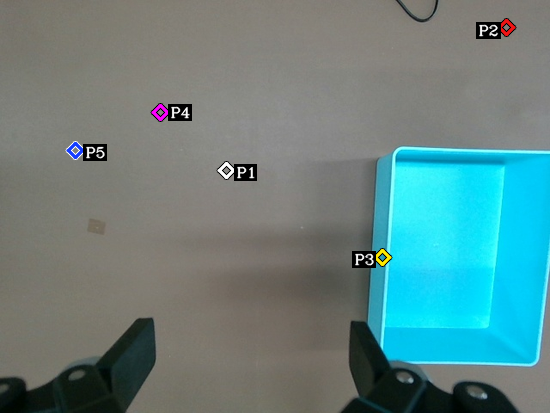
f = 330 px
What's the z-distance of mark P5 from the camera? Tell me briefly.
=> Close to 55.5 centimetres.
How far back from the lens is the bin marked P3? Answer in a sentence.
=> Its depth is about 49.9 centimetres.
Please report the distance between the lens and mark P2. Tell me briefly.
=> About 54.5 centimetres.
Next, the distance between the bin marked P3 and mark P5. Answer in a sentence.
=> The distance is about 53.1 centimetres.
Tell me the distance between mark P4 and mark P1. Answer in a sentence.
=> It's about 14.6 centimetres.
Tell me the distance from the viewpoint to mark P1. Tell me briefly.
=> Somewhere near 56.2 centimetres.
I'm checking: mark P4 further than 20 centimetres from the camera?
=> yes
